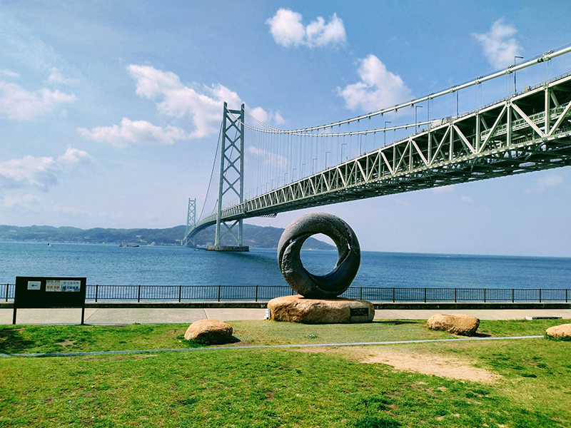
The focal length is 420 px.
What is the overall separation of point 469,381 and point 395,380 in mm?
1151

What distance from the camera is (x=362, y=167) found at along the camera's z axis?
4206 cm

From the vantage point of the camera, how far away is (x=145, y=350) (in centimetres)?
792

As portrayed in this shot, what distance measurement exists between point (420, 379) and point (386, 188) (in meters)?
35.3

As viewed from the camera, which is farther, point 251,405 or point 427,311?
point 427,311

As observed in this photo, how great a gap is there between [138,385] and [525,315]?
525 inches

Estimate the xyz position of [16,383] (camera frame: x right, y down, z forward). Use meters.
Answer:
(-3.58, 2.26, 5.64)

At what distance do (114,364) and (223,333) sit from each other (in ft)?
8.38

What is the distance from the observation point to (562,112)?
66.7 feet

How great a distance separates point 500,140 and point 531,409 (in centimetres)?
2419

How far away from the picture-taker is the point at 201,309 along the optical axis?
13.9m

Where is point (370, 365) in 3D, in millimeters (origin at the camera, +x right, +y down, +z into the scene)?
(1446, 2571, 7168)

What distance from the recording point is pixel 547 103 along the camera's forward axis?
20.4 meters

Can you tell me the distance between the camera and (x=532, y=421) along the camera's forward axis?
16.4 feet

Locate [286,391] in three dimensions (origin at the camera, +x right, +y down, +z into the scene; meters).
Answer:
(0.01, 2.40, 5.73)

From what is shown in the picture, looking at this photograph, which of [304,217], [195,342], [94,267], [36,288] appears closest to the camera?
[195,342]

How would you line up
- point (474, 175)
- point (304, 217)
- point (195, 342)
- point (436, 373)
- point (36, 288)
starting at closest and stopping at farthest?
point (436, 373)
point (195, 342)
point (36, 288)
point (304, 217)
point (474, 175)

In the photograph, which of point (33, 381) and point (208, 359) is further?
point (208, 359)

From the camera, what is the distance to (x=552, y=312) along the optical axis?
51.1 ft

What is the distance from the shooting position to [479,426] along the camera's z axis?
15.9ft

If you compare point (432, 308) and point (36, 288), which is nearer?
point (36, 288)

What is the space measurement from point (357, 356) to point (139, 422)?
4.36 metres

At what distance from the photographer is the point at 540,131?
21016 millimetres
